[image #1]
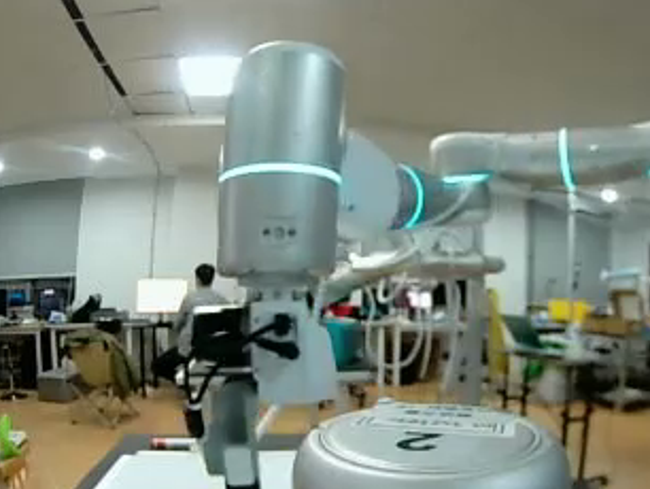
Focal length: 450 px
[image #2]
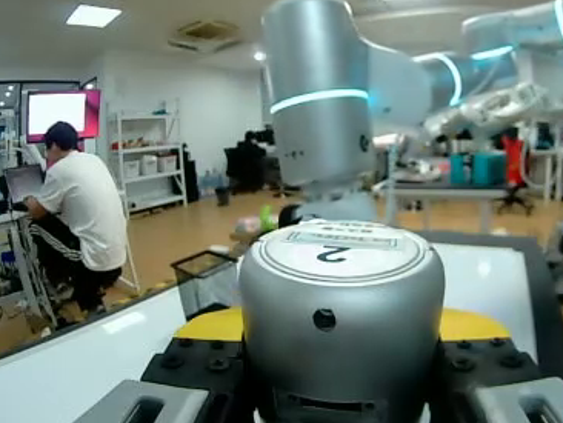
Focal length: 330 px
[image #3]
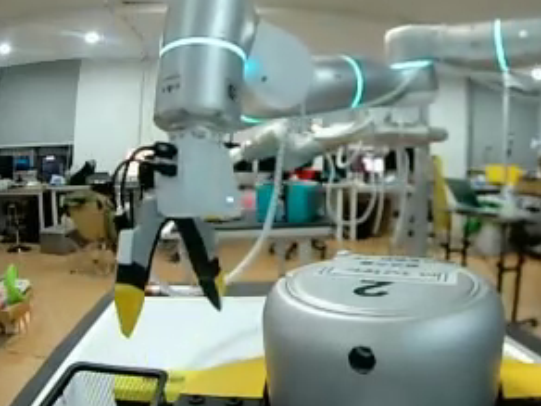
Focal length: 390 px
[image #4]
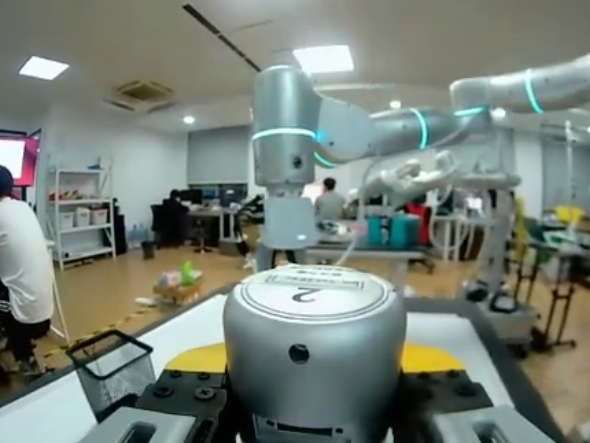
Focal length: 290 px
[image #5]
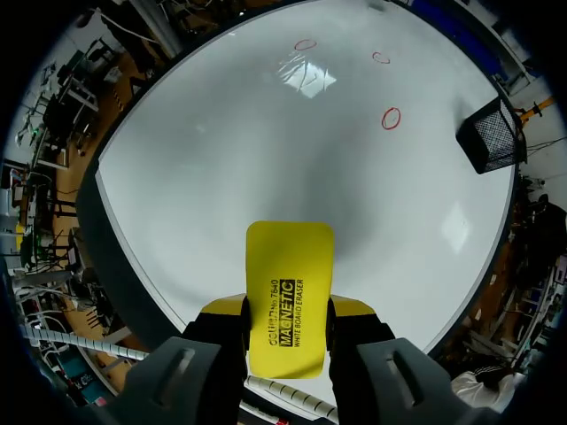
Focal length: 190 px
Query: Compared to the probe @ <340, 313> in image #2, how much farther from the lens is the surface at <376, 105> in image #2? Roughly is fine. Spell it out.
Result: twenty-six centimetres
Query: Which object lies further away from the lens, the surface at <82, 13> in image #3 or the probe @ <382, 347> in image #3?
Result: the surface at <82, 13> in image #3
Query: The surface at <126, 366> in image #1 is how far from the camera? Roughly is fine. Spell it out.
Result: three hundred thirty-six centimetres
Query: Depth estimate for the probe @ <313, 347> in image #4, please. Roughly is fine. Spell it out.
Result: six centimetres
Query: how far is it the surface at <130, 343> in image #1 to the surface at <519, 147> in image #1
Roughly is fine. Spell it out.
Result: four hundred sixty centimetres
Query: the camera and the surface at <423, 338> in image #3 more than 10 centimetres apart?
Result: no
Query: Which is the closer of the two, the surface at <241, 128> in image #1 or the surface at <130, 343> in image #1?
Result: the surface at <241, 128> in image #1
